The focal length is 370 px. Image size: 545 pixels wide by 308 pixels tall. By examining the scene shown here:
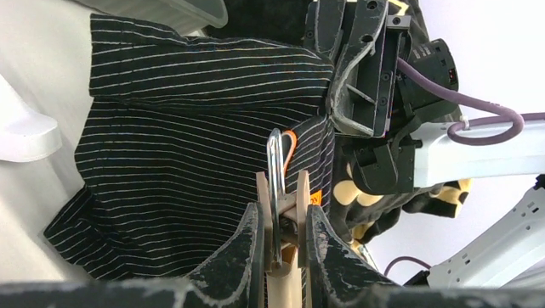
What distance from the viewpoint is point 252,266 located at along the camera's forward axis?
3.39 inches

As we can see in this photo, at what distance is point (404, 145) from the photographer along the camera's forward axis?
13.99 inches

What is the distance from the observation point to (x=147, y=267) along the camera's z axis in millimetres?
225

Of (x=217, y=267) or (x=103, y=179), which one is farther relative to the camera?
(x=103, y=179)

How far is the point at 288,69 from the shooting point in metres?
0.19

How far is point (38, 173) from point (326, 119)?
168mm

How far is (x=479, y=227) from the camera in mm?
782

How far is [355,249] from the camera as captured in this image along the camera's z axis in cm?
69.0

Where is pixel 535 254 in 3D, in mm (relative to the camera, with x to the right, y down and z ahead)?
(313, 119, 412)

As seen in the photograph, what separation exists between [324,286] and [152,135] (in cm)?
15.4

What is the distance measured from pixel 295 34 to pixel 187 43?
0.36 meters

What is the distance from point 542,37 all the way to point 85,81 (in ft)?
2.46

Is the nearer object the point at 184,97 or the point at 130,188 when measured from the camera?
the point at 184,97

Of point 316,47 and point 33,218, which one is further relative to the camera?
point 316,47

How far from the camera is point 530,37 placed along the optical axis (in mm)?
652

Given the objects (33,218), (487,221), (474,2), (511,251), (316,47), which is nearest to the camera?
(33,218)

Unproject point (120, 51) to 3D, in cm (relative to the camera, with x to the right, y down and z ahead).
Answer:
(-7.0, -4.8, 17.5)

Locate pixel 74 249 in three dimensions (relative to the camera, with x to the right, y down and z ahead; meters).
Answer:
(-0.110, 0.053, 0.207)

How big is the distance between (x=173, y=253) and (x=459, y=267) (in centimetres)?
39.7

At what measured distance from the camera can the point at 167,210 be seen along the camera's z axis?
0.711 ft

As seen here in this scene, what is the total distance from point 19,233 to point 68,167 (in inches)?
2.13

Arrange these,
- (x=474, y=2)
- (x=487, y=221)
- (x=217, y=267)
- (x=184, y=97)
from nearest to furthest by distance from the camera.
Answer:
(x=217, y=267) < (x=184, y=97) < (x=474, y=2) < (x=487, y=221)

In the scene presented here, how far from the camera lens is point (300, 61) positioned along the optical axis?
189 millimetres
